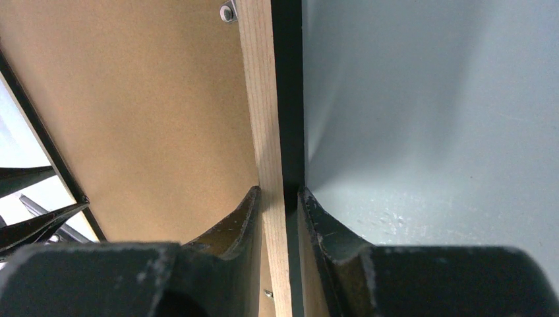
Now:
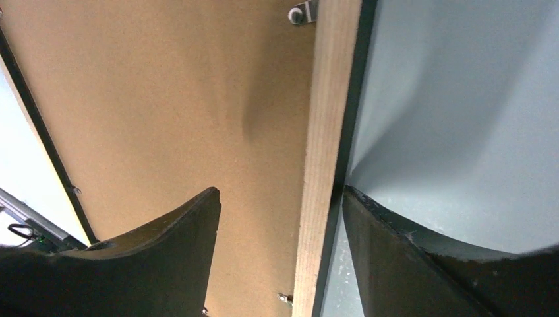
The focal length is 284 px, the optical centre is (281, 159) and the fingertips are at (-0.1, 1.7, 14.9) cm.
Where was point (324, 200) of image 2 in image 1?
[279, 194]
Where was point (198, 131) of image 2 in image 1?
[169, 134]
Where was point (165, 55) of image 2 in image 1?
[130, 62]
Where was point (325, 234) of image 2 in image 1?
[286, 229]
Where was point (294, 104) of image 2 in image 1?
[241, 101]
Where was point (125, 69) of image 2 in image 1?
[100, 79]
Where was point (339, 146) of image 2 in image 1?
[280, 140]
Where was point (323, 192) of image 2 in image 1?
[276, 186]
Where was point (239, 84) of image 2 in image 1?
[193, 86]
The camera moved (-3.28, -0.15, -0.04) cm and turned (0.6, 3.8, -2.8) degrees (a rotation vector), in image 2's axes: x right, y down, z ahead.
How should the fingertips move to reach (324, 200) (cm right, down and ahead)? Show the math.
In image 1: (279, 194)
Lens distortion: small
With the camera's turn undone = (279, 194) rotated by (-0.6, -3.8, 2.8) degrees = (258, 197)
Parallax in x = 258 - 324 = -66 px
Pixels from centre = 258 - 281 = -23 px
Depth = (focal length · move right - pixels from centre · move ahead) / parallax = (284 · (-3.28) - (-23) · (-0.04)) / (-66) = (-931.52 - 0.92) / (-66) = -932.44 / (-66) = 14.1 cm
Right of the camera = (x - centre x) · depth / focal length = (324 - 281) · 14.1 / 284 = 2.1 cm
Down from the camera = (y - centre y) · depth / focal length = (200 - 159) · 14.1 / 284 = 2.0 cm
From the fingertips = (right, down, depth) - fingertips = (2.1, 2.0, 14.1) - (-0.1, 1.7, 14.9) = (2.2, 0.3, -0.8) cm
Is that point where the fingertips would close? maybe
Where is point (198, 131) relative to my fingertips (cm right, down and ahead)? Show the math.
In image 1: (169, 134)
Lens distortion: small
With the camera's turn undone = (169, 134) rotated by (-0.6, -3.8, 2.8) degrees = (148, 130)
Parallax in x = 148 - 198 = -50 px
Pixels from centre = 148 - 281 = -133 px
Depth = (focal length · move right - pixels from centre · move ahead) / parallax = (284 · (-3.28) - (-133) · (-0.04)) / (-50) = (-931.52 - 5.32) / (-50) = -936.84 / (-50) = 18.7 cm
Right of the camera = (x - centre x) · depth / focal length = (198 - 281) · 18.7 / 284 = -5.5 cm
Down from the camera = (y - centre y) · depth / focal length = (131 - 159) · 18.7 / 284 = -1.8 cm
From the fingertips = (right, down, depth) - fingertips = (-5.5, -1.8, 18.7) - (-0.1, 1.7, 14.9) = (-5.4, -3.5, 3.8) cm
Is that point where the fingertips would close? no
